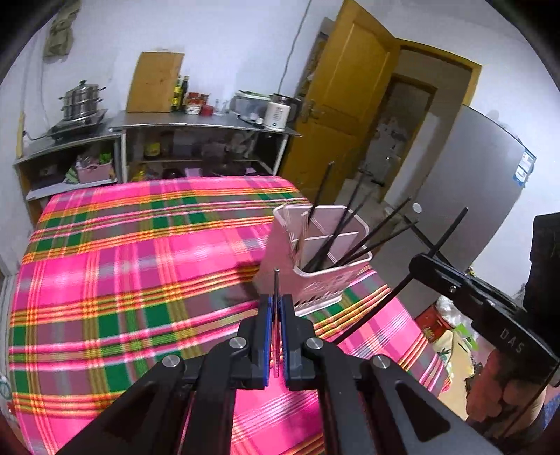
- How far does the thin black chopstick at pixel x=277, y=283 sit from the pink utensil holder at pixel x=316, y=277 (cm)?
- 13.4 centimeters or so.
- How far does the pink plaid cloth at pixel x=140, y=262 sit from the yellow door at pixel x=336, y=104 (cm)?
- 168.2 centimeters or so.
- How far does pixel x=232, y=352 sit from pixel x=223, y=73 (cm)?
- 168.8 centimeters or so.
- How far does pixel x=331, y=184 sit from pixel x=428, y=309 (cm)?
- 146.2 centimeters or so.
- How far does pixel x=456, y=198 sit from pixel x=411, y=175 (cm)?
- 204.6 centimeters or so.
- quick q: the pink utensil holder at pixel x=316, y=277 under 60 centimeters from the cam? (yes/no)
- yes
- The yellow door at pixel x=336, y=104 and the thin black chopstick at pixel x=277, y=283: which of them is farther from the lens?
- The yellow door, by depth.
- Pixel x=331, y=184 — depth (cm)?
- Close to 204.3 centimeters.
